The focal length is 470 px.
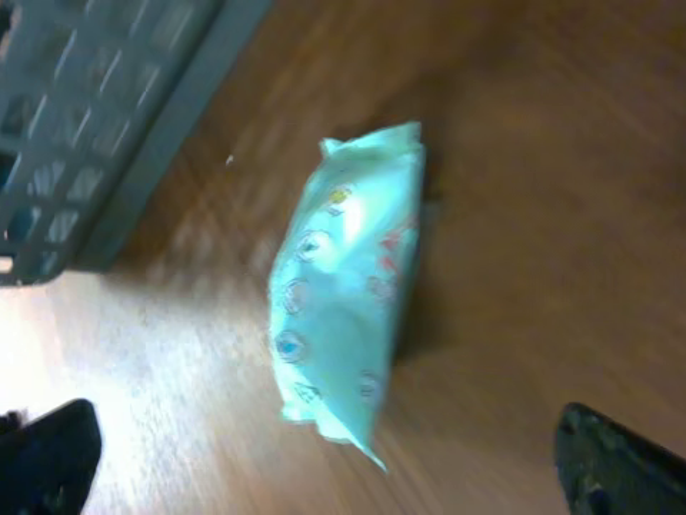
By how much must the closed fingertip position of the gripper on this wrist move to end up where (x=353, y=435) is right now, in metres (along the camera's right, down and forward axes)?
(0.008, 0.026, 0.062)

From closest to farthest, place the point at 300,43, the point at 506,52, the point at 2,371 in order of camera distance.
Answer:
the point at 506,52 < the point at 300,43 < the point at 2,371

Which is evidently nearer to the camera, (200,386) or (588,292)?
(588,292)

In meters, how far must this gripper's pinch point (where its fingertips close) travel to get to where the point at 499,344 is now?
0.102

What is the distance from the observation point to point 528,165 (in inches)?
6.97

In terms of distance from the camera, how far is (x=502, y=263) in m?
0.178

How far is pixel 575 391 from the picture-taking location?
15.8cm

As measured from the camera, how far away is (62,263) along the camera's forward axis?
0.317 meters

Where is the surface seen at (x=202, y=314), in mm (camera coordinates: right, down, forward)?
(-87, 35, 282)

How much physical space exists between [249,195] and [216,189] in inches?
1.27

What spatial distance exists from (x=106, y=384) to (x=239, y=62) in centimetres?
25.1

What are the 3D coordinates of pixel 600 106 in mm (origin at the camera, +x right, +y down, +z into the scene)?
(90, -53, 165)

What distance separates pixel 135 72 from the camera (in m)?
0.252

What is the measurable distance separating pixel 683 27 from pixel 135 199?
1.014 ft

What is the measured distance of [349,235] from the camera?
16.7 centimetres

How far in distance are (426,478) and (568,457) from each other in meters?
0.105

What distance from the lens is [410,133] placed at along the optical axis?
0.528 ft

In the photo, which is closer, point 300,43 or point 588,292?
point 588,292

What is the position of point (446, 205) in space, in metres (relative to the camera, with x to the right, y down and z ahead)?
(0.043, -0.022, 0.195)

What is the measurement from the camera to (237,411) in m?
0.253

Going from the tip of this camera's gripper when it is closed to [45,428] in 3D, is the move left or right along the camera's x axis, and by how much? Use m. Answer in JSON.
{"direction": "left", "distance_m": 0.047}

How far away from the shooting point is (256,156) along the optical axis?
0.887 ft

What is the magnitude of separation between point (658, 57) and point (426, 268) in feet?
0.351

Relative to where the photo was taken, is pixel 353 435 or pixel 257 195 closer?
pixel 353 435

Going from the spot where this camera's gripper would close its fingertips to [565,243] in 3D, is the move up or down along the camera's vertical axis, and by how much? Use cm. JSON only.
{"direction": "up", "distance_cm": 3.9}

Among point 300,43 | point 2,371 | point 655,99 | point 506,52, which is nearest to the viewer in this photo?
point 655,99

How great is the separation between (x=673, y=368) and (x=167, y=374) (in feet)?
0.870
